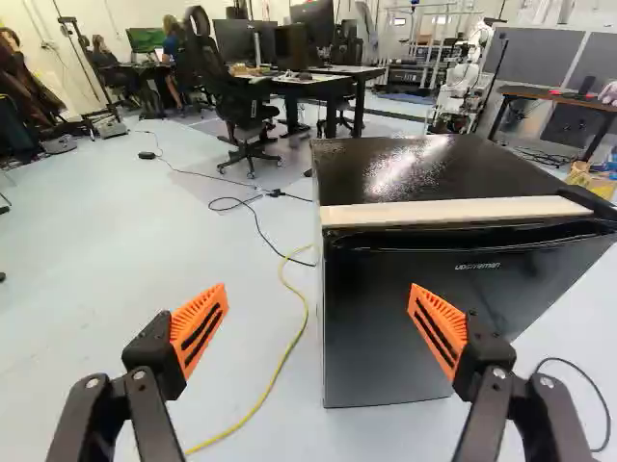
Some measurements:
depth at pixel (547, 280) (inches) ... 15.4
farther from lens, pixel (85, 365) or pixel (201, 52) ... pixel (201, 52)
pixel (346, 305) depth (inches) ... 16.1
pixel (75, 312) distance to camera (inches) ... 43.8
pixel (240, 151) depth estimate (inches) ... 99.0
pixel (75, 312)–pixel (240, 151) distance (inches) ... 77.3
depth of pixel (429, 332) (inches) ... 5.9
